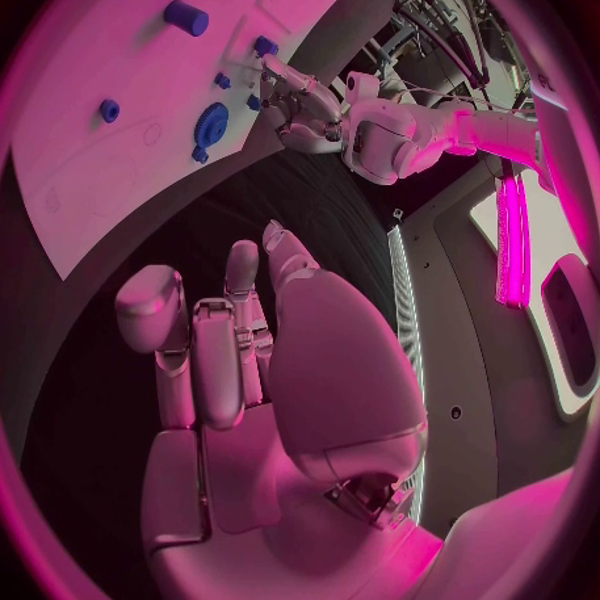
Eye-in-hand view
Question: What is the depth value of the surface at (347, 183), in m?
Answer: 2.078 metres

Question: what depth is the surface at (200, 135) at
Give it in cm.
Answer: 18.0 centimetres

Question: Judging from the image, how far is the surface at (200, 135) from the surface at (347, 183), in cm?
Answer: 229.3 centimetres

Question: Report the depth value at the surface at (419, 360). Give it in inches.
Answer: 51.5 inches

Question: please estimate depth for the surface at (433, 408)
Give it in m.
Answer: 1.029 metres

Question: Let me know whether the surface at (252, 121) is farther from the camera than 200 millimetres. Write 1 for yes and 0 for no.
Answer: 1

